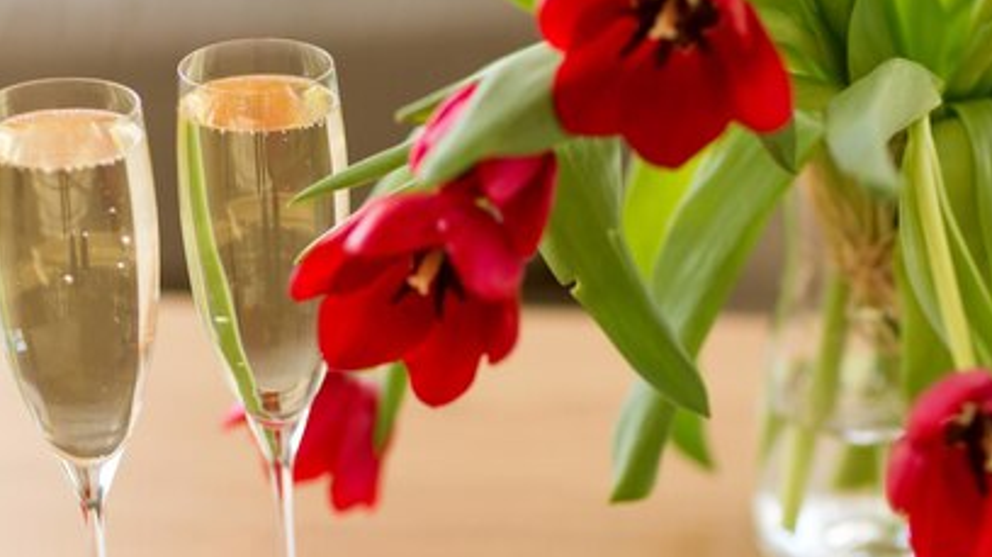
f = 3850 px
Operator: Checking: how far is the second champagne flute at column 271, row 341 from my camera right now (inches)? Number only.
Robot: 48.9
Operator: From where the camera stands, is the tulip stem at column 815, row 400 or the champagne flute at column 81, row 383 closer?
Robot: champagne flute
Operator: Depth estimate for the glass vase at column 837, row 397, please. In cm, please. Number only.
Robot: 140.8
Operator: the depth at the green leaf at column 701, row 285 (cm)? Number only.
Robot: 131.3
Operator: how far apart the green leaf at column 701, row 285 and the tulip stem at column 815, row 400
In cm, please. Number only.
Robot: 11.2
